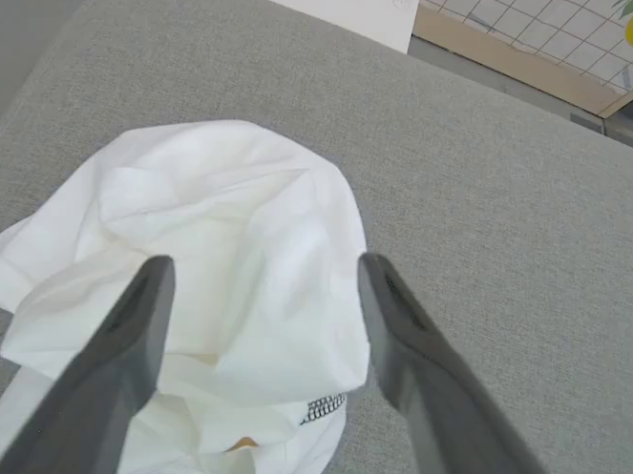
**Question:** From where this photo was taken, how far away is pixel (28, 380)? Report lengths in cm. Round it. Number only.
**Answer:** 21

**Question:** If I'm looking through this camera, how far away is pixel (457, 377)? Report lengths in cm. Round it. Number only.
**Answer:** 8

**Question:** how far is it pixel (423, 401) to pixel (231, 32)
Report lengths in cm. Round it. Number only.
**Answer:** 34

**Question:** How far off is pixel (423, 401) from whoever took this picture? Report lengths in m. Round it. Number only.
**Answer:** 0.08

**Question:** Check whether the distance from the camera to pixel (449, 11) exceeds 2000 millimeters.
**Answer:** no

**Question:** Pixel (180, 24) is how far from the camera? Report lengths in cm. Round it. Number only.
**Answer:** 34

